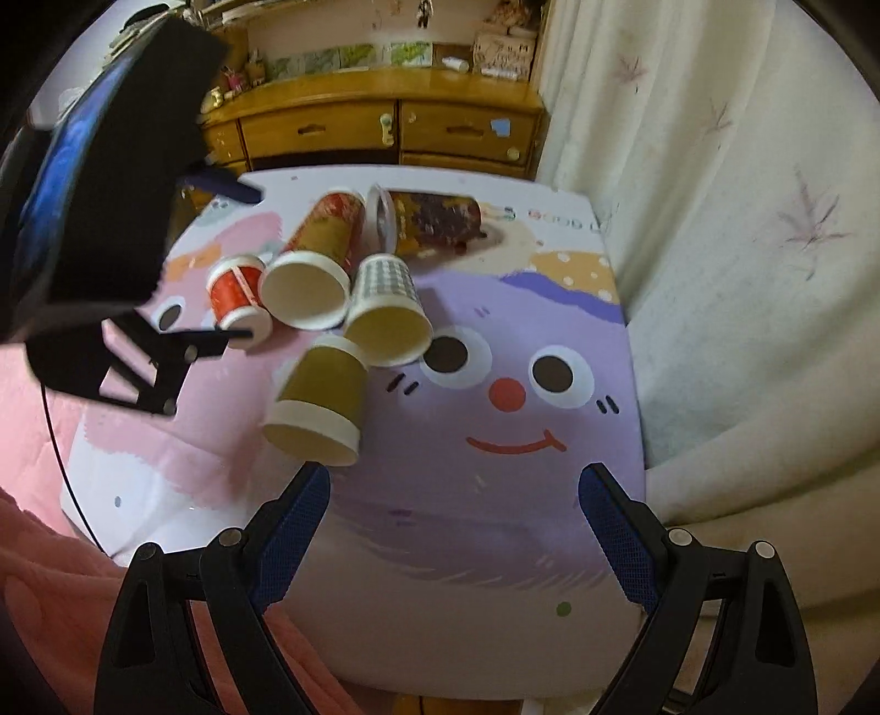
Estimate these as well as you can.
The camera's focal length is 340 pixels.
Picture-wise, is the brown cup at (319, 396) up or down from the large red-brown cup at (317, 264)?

Down.

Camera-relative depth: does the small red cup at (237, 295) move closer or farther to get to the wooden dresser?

Farther.

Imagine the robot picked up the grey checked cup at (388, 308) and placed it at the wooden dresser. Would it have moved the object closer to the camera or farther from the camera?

Farther.

